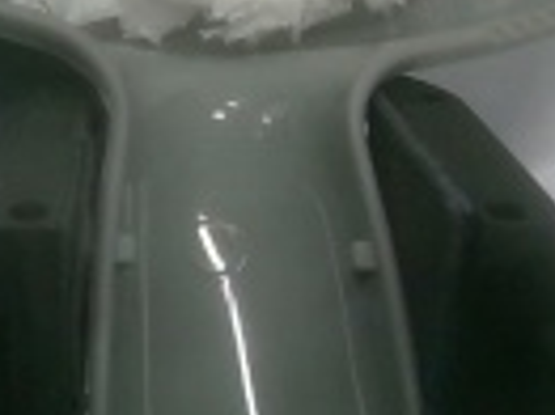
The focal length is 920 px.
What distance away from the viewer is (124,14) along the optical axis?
9.8 cm

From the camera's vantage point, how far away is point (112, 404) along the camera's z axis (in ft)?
0.244

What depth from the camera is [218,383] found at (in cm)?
7.7

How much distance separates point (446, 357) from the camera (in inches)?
3.14

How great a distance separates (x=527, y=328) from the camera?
0.079 m
